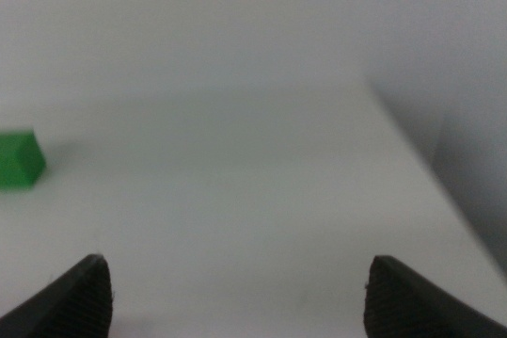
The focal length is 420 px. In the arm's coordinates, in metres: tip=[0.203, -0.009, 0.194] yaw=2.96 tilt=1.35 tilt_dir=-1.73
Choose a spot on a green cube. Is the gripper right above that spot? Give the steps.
Green cube: pixel (7, 158)
Where the gripper would land: below the image
Gap right in the image ≈ -0.239 m
Gap up in the image ≈ 0.300 m
Image right, in the arm's axes = (cos(yaw), sin(yaw)) = (cos(2.96), sin(2.96)) = (-0.984, 0.181)
Image up, in the arm's axes = (-sin(yaw), cos(yaw)) = (-0.181, -0.984)
Move = gap right * image right + gap up * image up = -0.239 * (-0.984, 0.181) + 0.300 * (-0.181, -0.984) = (0.181, -0.338) m
Goal = tip + move = (0.203, -0.009) + (0.181, -0.338) = (0.384, -0.347) m
Distance to move = sqrt(0.181^2 + (-0.338)^2) = 0.383 m
Lined up (within 0.02 m)? 0.383 >= 0.02, so no
